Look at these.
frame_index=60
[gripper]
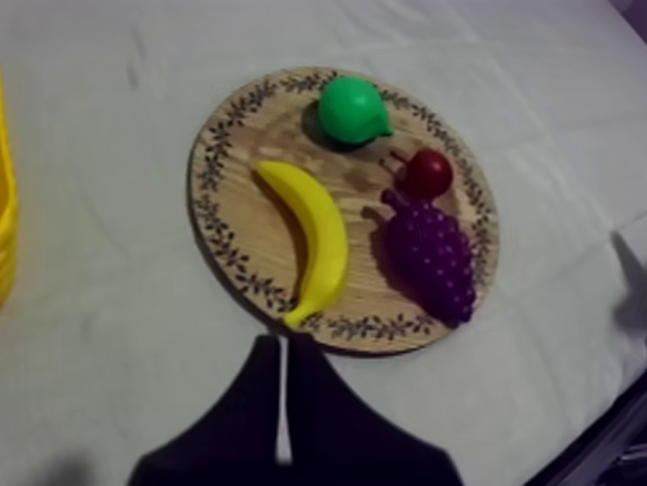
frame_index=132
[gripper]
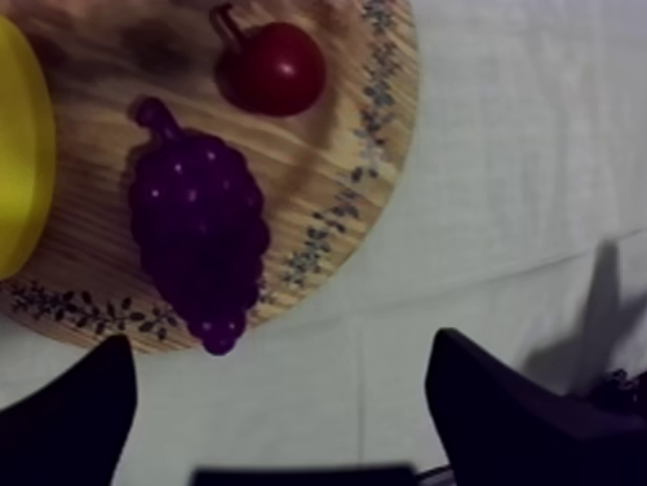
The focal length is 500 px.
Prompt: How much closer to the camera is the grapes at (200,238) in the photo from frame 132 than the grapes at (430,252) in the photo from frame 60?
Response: 18.3 centimeters

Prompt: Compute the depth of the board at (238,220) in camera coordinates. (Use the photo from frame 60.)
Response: 44.2 centimeters

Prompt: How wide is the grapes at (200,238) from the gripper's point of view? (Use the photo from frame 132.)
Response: 6.7 centimeters

